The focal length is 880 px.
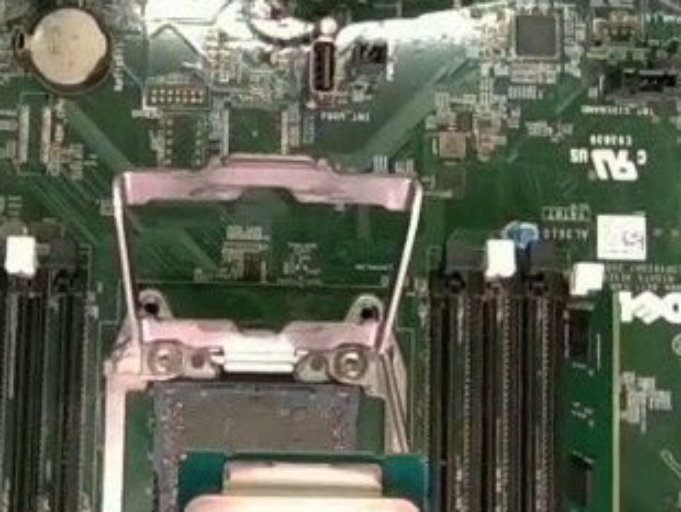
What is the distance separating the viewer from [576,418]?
217mm

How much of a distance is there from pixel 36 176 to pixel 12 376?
51mm

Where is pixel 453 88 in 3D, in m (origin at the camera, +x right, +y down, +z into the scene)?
(0.029, -0.044, 0.232)

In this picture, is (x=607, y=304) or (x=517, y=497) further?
(x=517, y=497)

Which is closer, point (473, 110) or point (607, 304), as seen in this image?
point (607, 304)

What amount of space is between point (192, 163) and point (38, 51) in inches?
1.90

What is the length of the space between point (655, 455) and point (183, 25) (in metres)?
0.165

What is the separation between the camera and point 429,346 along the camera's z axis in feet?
0.741

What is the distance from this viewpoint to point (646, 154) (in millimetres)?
237

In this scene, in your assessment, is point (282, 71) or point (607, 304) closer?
point (607, 304)

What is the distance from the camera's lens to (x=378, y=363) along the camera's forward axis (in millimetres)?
223

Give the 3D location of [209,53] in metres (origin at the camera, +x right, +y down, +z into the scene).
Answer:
(-0.034, -0.053, 0.224)

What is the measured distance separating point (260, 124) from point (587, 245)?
91 mm

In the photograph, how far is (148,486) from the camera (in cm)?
21.6

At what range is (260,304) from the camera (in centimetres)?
22.3

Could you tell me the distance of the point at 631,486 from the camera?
0.767 ft

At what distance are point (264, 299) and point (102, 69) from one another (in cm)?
7.2

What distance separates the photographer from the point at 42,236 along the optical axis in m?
0.216

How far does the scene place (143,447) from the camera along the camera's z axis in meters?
0.216

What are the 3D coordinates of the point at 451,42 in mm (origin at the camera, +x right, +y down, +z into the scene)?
(29, -56, 232)

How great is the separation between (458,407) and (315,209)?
0.201 feet
